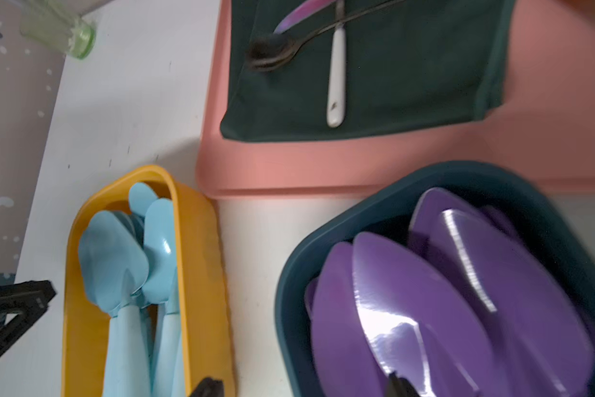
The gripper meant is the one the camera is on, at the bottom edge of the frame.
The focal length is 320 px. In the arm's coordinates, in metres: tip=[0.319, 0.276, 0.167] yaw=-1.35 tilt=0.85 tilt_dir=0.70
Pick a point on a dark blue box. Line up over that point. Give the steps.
Dark blue box: at (287, 282)
Where the gripper would land: (391, 347)
Gap right in the image ≈ -0.062 m
Gap up in the image ≈ 0.035 m
Image right, in the arm's axes = (cos(yaw), sin(yaw)) = (cos(-1.35), sin(-1.35)) = (0.219, -0.976)
Image up, in the arm's axes = (-sin(yaw), cos(yaw)) = (0.976, 0.219)
Move = gap right × image right + gap up × image up = -0.062 × (0.219, -0.976) + 0.035 × (0.976, 0.219) = (0.021, 0.068) m
New position = tip + move = (0.319, 0.276) + (0.021, 0.068) = (0.340, 0.344) m
Distance to move = √(0.021² + 0.068²) = 0.071 m
Already lined up (within 0.02 m)? 0.071 ≥ 0.02, so no
